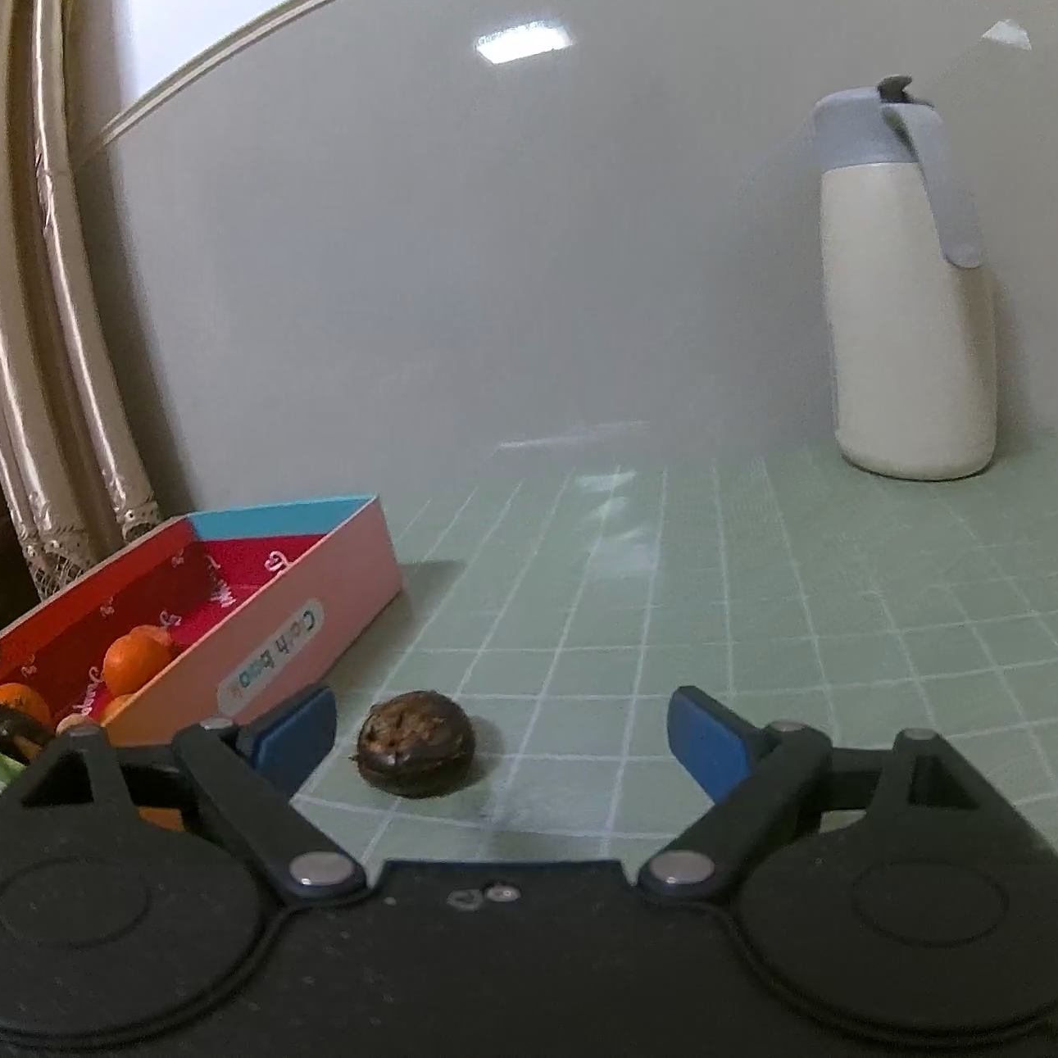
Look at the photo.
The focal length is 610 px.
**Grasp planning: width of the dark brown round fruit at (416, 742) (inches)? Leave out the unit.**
1.5

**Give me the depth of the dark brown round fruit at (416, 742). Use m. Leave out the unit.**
0.189

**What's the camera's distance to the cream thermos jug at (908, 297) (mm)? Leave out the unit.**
282

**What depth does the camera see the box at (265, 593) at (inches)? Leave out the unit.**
9.4

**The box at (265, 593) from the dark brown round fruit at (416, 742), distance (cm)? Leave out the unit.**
9.6

